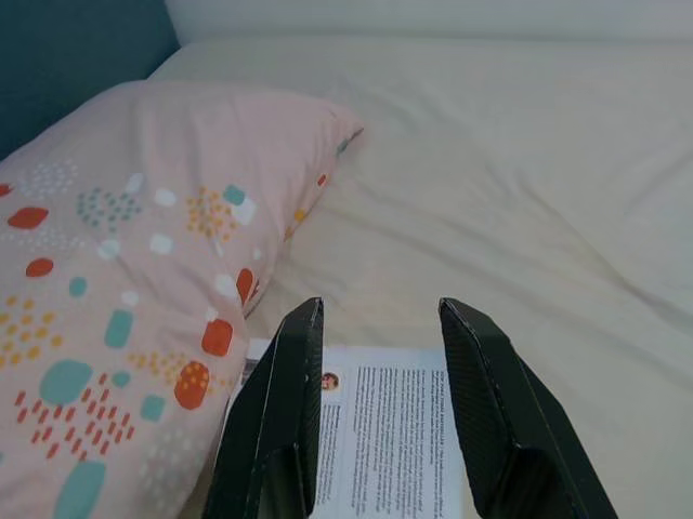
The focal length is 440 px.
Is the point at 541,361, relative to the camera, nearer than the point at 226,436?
No

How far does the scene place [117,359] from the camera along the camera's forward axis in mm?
324

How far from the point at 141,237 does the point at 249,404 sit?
0.335m

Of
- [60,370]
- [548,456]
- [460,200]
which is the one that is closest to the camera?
[548,456]

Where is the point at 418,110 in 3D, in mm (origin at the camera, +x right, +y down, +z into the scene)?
(113, -224, 691)

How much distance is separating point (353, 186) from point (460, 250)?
0.554 ft

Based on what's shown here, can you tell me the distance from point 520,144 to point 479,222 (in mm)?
173

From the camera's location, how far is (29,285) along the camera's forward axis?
328 millimetres

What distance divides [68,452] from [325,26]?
85.0 cm

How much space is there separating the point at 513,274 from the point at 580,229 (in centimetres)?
11.2

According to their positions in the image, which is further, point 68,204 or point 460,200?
point 460,200

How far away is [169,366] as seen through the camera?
13.42 inches

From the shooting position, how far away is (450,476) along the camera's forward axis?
0.340 m

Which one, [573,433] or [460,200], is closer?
[573,433]

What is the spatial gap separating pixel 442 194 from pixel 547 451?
0.509 metres

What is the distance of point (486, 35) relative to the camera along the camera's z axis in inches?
33.77

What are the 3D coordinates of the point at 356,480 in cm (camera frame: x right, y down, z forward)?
(0.8, 17.9, 34.6)

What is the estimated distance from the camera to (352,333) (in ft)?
1.415

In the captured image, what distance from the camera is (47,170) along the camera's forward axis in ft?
1.383

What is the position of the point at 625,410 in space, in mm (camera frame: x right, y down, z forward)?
(232, 130, 365)

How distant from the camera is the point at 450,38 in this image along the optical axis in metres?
0.866

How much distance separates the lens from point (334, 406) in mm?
377

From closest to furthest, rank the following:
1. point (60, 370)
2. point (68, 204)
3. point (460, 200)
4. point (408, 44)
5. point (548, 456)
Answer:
1. point (548, 456)
2. point (60, 370)
3. point (68, 204)
4. point (460, 200)
5. point (408, 44)
